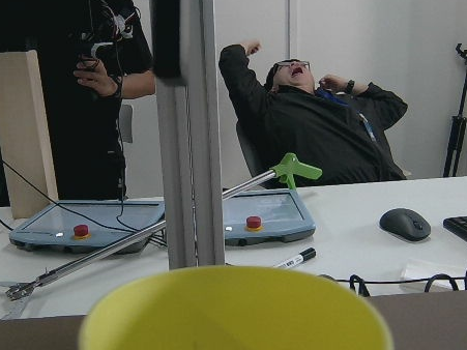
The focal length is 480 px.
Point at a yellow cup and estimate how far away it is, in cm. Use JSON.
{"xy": [207, 336], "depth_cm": 13.6}
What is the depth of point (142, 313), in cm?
12.7
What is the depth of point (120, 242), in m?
0.897
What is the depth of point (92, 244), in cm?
92.9
